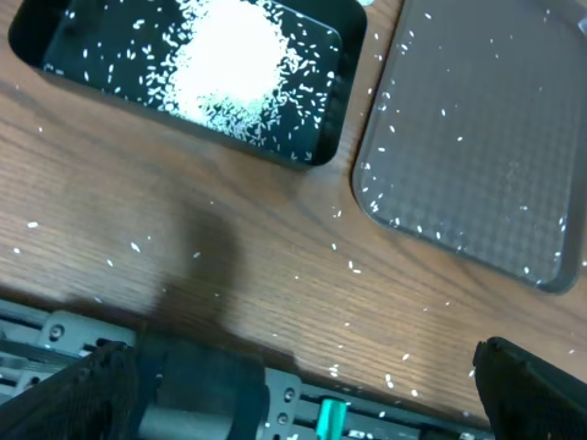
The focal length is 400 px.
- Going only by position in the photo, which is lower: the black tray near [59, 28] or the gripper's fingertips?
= the gripper's fingertips
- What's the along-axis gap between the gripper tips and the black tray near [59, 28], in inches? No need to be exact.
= 12
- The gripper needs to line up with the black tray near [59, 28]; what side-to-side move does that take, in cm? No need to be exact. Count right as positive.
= -21
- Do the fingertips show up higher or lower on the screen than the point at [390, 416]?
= higher
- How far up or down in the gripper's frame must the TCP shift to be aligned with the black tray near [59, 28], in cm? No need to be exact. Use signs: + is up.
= 7
